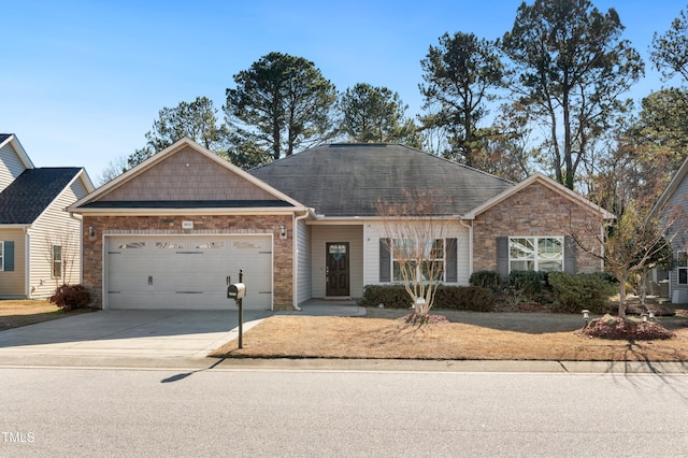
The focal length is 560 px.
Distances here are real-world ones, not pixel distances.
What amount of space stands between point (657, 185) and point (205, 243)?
43.6ft

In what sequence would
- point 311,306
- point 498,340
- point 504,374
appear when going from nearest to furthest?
point 504,374 → point 498,340 → point 311,306

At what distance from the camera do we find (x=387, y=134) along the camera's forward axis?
38125 millimetres

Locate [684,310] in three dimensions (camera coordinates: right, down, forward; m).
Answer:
(10.40, 2.48, 17.09)

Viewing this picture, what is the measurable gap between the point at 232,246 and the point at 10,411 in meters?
10.3

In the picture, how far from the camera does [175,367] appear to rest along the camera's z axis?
29.3 ft

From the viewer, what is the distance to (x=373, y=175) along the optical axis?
70.6ft

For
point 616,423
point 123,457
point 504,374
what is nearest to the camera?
point 123,457

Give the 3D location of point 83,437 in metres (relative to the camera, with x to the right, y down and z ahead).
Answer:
(-2.46, 1.96, 5.28)

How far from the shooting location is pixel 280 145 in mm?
37125

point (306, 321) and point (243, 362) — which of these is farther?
point (306, 321)

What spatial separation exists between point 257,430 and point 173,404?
1.48 meters

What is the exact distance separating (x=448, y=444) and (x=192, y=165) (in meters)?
13.6

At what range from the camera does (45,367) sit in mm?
8883

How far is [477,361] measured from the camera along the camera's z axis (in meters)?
9.14

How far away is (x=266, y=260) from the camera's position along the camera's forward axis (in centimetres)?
1616

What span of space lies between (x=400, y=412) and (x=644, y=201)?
11.7 m

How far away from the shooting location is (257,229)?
1611 cm

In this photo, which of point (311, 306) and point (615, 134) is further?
point (615, 134)

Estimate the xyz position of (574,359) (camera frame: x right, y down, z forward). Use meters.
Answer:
(3.77, 2.13, 9.14)

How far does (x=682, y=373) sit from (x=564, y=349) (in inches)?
73.0

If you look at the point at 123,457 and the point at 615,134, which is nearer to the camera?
the point at 123,457

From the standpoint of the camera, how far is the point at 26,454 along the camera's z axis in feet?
15.9
